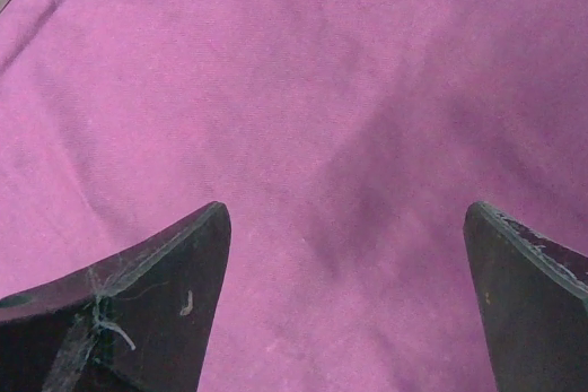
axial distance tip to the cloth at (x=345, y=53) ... 10.5 centimetres
